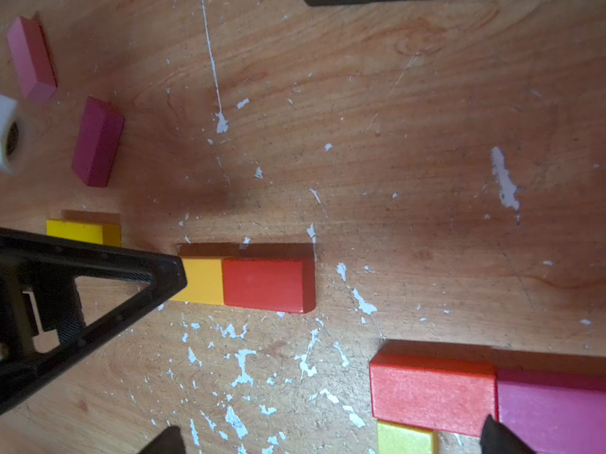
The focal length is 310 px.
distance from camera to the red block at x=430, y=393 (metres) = 0.149
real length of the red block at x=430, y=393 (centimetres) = 5.8
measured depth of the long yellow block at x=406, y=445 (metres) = 0.158
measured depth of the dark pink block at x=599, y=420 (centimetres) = 12.1
